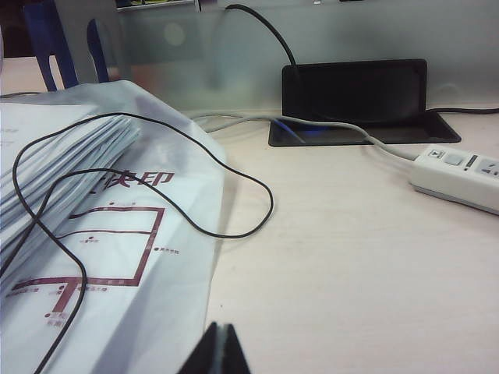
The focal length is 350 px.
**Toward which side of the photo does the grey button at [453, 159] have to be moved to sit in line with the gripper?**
left

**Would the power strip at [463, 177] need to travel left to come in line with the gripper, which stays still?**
Yes.

